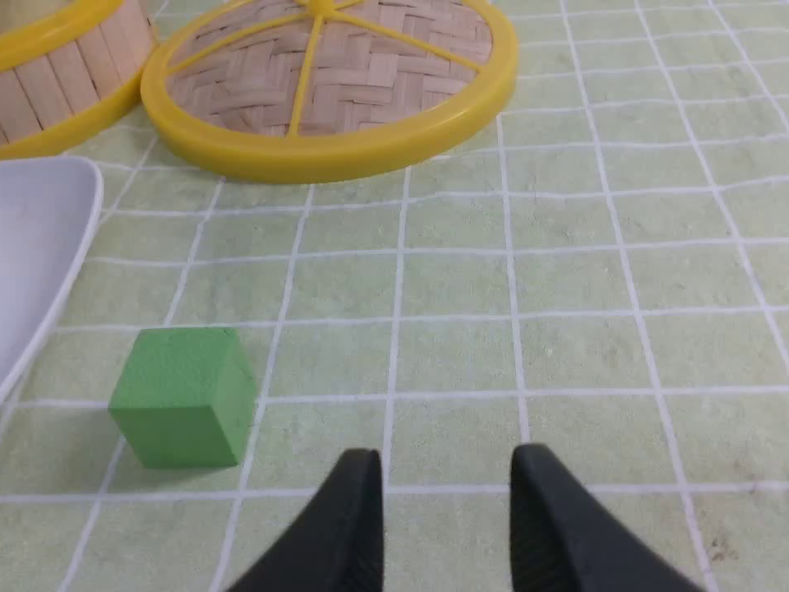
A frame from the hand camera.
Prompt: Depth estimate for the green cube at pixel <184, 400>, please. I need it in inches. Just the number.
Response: 9.5

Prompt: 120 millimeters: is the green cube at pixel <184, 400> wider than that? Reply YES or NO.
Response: NO

